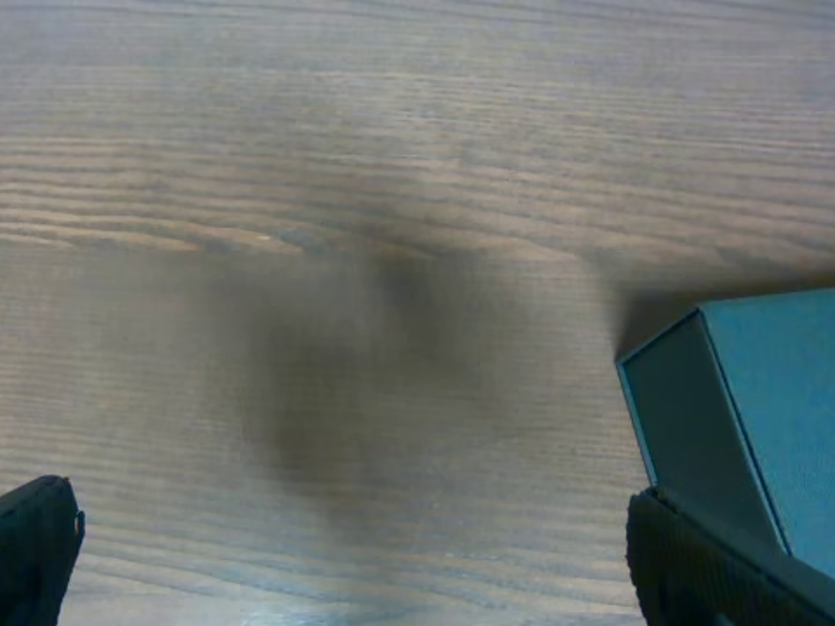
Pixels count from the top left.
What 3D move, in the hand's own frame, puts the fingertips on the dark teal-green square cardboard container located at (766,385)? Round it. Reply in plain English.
Using the gripper's own axes, the move from the fingertips to the dark teal-green square cardboard container located at (766,385) is 0.16 m to the right, 0.05 m down and 0.11 m forward.
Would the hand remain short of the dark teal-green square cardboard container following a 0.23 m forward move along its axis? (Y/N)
N
